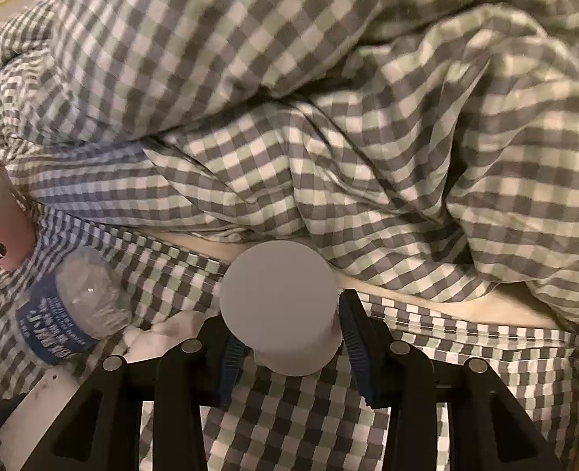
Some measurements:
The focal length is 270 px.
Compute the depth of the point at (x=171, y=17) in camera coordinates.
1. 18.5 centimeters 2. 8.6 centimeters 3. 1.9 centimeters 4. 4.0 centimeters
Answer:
2. 8.6 centimeters
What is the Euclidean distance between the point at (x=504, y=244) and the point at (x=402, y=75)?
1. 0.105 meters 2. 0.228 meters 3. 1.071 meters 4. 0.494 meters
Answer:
1. 0.105 meters
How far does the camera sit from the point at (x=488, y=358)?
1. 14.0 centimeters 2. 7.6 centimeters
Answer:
1. 14.0 centimeters
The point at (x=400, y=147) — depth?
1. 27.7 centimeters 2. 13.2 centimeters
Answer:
2. 13.2 centimeters
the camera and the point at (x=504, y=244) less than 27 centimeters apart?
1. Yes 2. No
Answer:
1. Yes
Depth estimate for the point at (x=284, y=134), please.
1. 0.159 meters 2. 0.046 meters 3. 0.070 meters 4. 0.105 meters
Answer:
1. 0.159 meters
